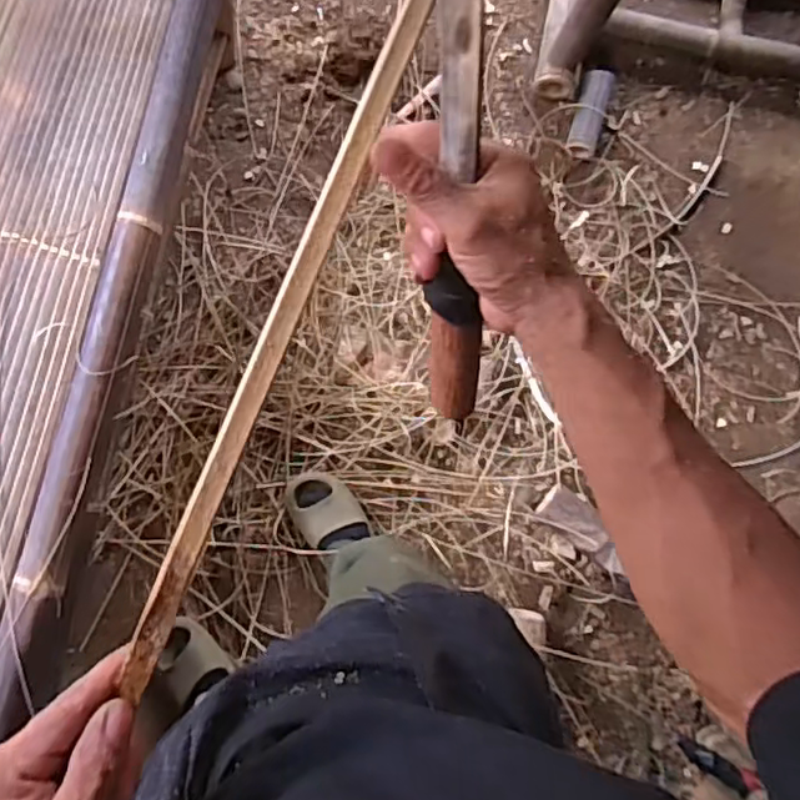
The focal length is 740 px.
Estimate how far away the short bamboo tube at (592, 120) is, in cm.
151.8
